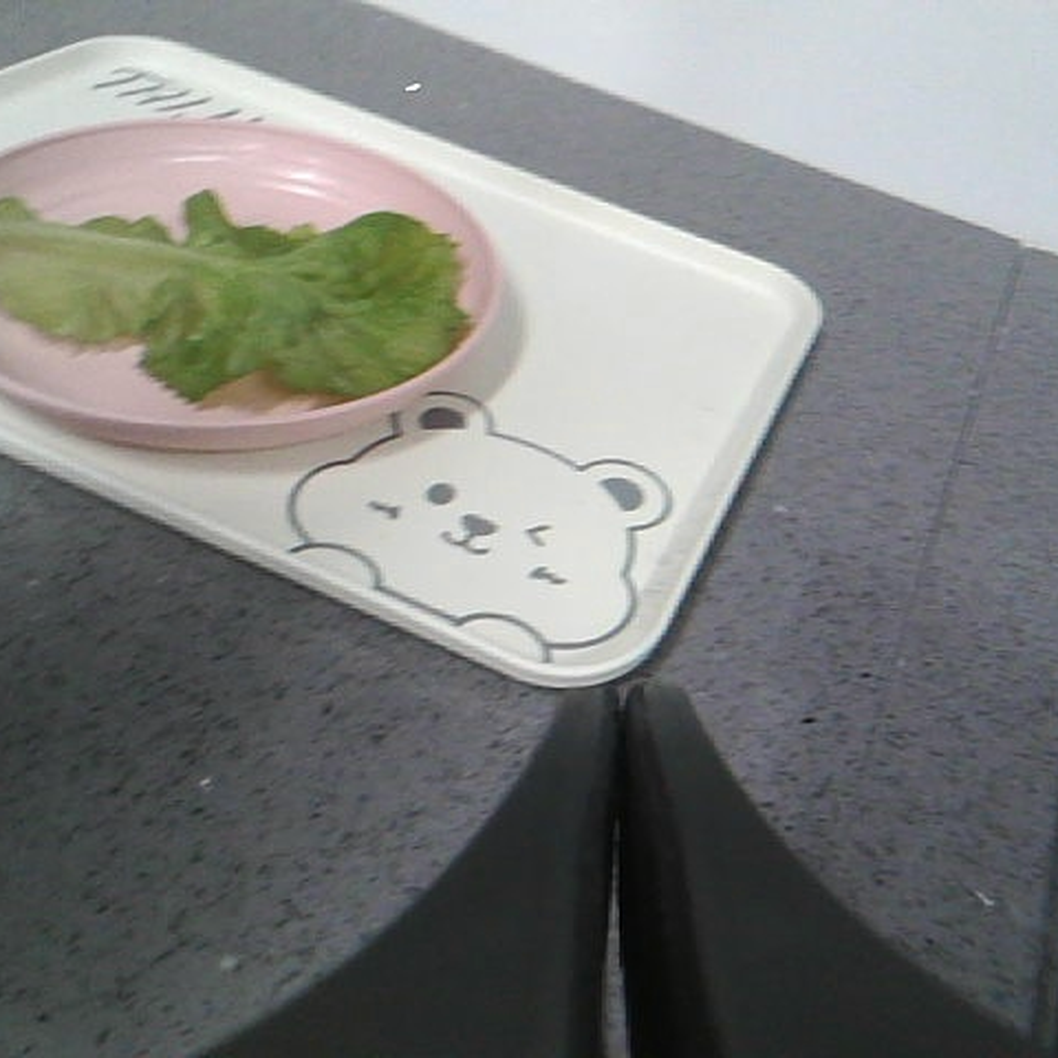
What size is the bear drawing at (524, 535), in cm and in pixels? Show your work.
Actual size ≈ 10.6 cm
Edges: (335, 460), (632, 578)
Size in pixels = √((632 - 335)² + (578 - 460)²) = 320 px
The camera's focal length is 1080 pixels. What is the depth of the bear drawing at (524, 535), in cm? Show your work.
Distance from the camera = focal length × actual size / size in pixels = 1080 × 10.6 / 320 = 35.8 cm
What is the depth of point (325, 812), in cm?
27.1
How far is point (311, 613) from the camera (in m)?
0.315
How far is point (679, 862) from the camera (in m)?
0.081
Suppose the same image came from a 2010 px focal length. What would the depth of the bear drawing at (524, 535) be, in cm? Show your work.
Distance from the camera = focal length × actual size / size in pixels = 2010 × 10.6 / 320 = 66.6 cm
